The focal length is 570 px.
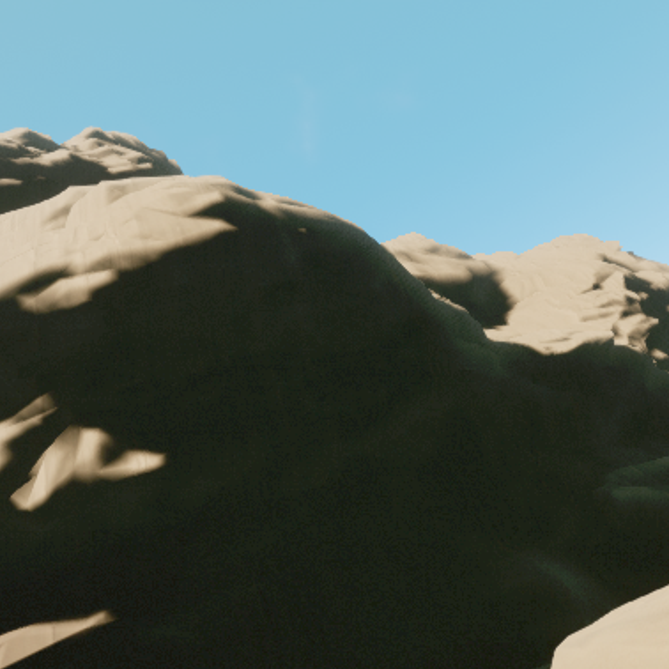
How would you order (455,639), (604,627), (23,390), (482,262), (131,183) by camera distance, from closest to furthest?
(604,627), (455,639), (23,390), (131,183), (482,262)

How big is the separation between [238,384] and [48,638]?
513 inches

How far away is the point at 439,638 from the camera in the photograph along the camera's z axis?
76.9ft

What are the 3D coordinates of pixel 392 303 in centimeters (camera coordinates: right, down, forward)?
(386, -199, 3822)

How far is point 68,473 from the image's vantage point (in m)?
22.7

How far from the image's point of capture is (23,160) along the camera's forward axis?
50595 millimetres

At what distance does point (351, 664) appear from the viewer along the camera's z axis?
72.2 ft

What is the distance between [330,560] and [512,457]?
52.1 ft

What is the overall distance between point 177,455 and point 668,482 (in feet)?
99.5

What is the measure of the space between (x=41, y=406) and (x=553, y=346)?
126 ft

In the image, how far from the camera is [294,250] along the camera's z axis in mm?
36079

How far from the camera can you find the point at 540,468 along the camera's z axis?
36.9 meters

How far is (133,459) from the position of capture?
23.1 m

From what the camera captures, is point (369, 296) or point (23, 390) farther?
point (369, 296)

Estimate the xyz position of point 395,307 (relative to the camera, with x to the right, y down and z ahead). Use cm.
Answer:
(411, -175, 3834)

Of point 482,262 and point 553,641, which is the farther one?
point 482,262

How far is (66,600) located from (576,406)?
3571 cm

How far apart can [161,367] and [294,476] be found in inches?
331

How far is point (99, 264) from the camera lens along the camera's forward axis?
27012 millimetres

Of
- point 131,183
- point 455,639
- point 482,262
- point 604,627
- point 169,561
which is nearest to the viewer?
point 604,627

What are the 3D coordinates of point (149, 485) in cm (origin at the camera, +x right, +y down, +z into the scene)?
(-775, 639, 2338)

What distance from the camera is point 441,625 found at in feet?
79.3

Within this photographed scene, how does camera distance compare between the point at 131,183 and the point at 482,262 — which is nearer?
the point at 131,183
